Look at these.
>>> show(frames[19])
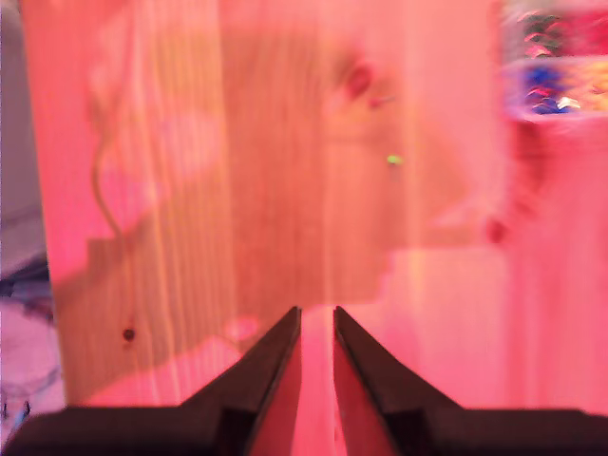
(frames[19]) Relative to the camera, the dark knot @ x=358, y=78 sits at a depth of 8 inches.
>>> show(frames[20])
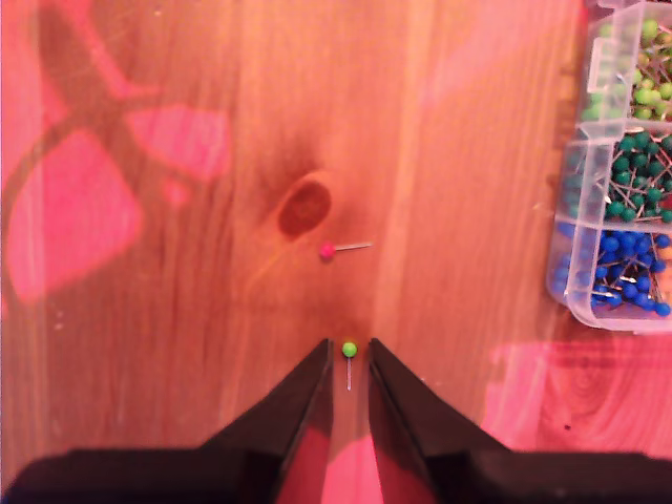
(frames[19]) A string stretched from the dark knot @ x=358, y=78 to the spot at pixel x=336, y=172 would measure 2 inches.
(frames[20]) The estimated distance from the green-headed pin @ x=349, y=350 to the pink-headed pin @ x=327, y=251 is 1 inch.
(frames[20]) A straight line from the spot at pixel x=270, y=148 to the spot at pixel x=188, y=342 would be 2 inches long.
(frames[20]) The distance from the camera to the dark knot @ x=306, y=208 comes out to 5 inches.
